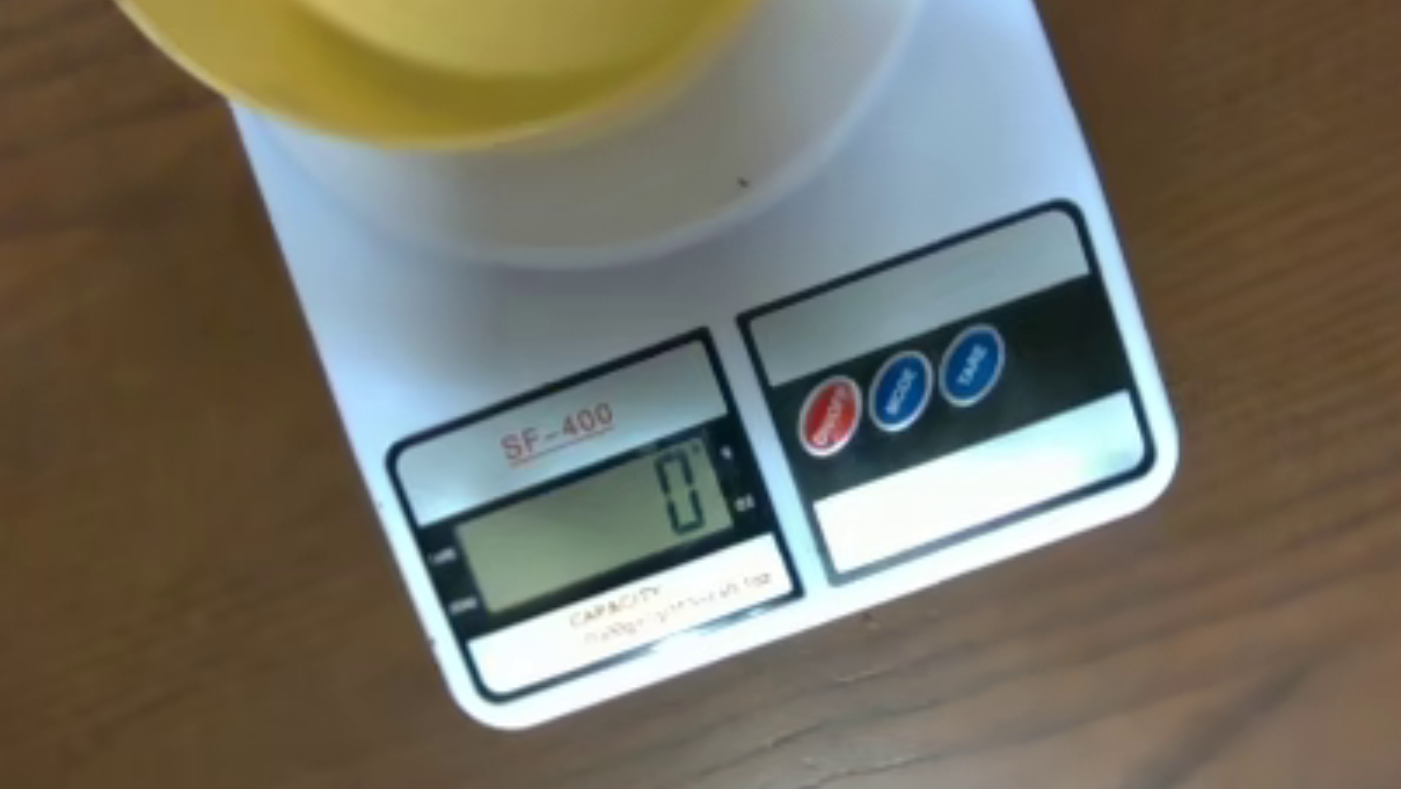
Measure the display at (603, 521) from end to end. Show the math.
True span: about 5.2 cm
Endpoints: (469, 571), (717, 480)
Span in the image = sqrt((717 - 469)^2 + (571 - 480)^2) = 264 px
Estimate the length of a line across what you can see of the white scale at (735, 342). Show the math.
True span: about 15.1 cm
Endpoints: (350, 428), (1089, 162)
Span in the image = sqrt((1089 - 350)^2 + (428 - 162)^2) = 785 px
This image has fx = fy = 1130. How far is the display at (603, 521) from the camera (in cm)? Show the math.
Depth = focal length * true span / span in the image = 1130 * 5.2 / 264 = 22.3 cm
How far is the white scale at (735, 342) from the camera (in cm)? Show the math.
Depth = focal length * true span / span in the image = 1130 * 15.1 / 785 = 21.7 cm
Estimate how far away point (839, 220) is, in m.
0.21
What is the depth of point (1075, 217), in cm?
21.4
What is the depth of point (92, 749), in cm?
24.5
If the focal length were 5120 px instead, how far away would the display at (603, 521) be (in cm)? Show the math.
Depth = focal length * true span / span in the image = 5120 * 5.2 / 264 = 100.8 cm
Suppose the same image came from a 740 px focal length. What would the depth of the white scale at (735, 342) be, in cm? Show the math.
Depth = focal length * true span / span in the image = 740 * 15.1 / 785 = 14.2 cm
